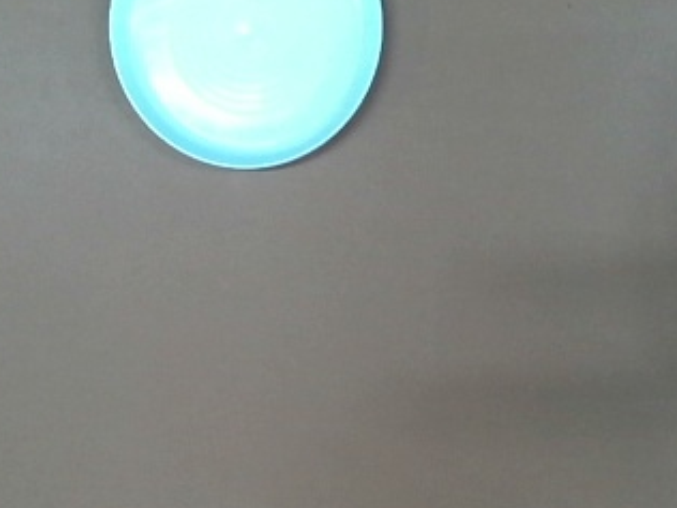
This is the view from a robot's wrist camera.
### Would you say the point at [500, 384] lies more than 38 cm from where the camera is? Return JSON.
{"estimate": true}

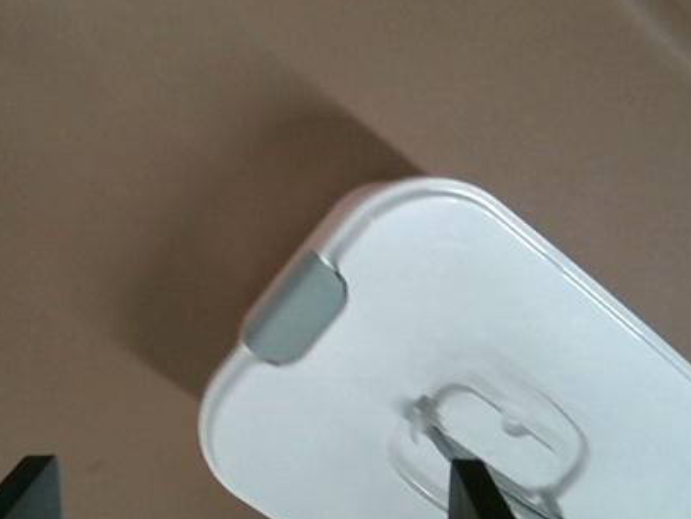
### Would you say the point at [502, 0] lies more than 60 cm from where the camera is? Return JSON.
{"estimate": false}

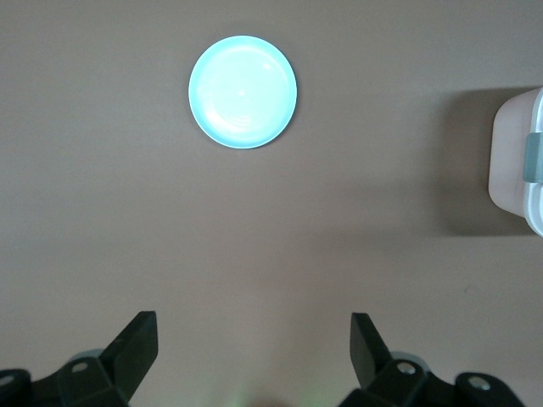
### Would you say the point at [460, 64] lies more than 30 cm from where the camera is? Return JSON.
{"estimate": true}

